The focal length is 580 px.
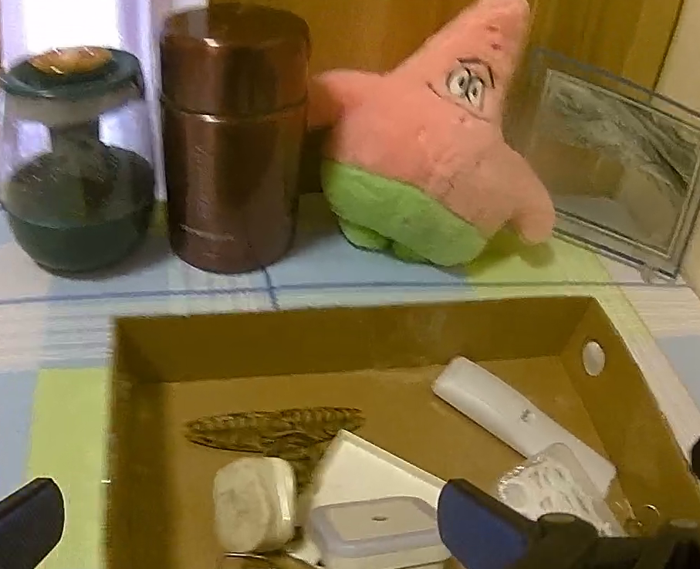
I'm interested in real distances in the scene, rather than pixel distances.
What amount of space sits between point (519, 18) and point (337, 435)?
0.361 metres

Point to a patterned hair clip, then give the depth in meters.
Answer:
[268, 428], 0.347 meters

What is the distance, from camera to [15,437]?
1.000 ft

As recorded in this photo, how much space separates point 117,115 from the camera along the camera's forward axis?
0.366 m

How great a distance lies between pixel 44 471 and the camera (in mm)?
293

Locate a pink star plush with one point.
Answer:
(431,140)

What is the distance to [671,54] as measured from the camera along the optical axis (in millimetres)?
558

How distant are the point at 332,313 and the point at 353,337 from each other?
0.092ft

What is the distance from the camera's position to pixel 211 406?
352mm

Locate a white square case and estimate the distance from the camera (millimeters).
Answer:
(378, 536), 249 millimeters

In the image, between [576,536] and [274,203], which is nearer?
[576,536]

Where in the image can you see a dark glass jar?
(72,163)

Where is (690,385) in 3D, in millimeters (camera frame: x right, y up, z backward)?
(314, -81, -453)

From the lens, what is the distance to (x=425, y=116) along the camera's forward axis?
16.83 inches

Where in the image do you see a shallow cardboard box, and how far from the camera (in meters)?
[346, 335], 0.370 meters

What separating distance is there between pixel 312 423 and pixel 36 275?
0.828 feet

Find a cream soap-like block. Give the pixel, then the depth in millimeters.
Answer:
[255,502], 268 millimeters

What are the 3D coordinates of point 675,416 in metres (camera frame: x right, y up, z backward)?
(0.280, -0.101, -0.422)

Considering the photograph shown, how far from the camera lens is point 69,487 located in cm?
29.1

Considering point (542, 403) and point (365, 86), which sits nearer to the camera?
point (542, 403)

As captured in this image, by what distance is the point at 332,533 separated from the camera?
0.838 feet

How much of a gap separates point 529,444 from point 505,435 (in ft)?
0.056

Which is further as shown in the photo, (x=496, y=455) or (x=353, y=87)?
(x=353, y=87)
